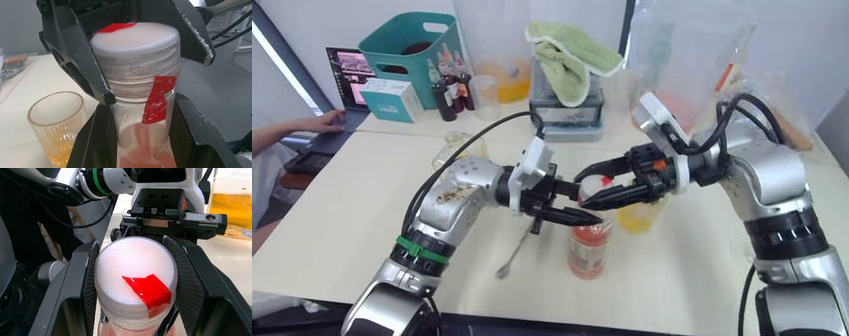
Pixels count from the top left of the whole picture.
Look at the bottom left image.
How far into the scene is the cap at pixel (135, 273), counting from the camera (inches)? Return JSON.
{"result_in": 3.0}
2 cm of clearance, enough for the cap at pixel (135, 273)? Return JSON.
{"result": false}
